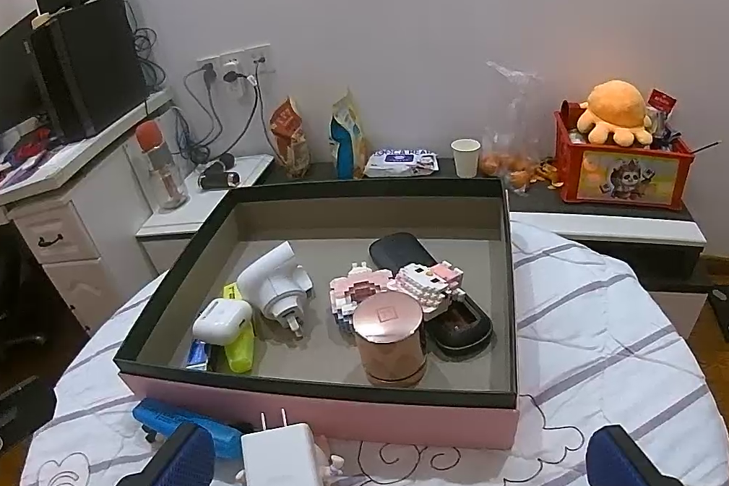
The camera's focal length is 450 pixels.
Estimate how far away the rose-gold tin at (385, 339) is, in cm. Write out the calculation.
True size ≈ 4.0 cm
Endpoints: (356, 341), (420, 337)
Size in pixels = √((420 − 356)² + (341 − 337)²) = 64 px
Depth = focal length × true size ÷ size in pixels = 450 × 4.0 ÷ 64 = 28.1 cm
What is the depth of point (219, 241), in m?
0.422
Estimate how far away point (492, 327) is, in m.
0.326
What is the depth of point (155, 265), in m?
1.164
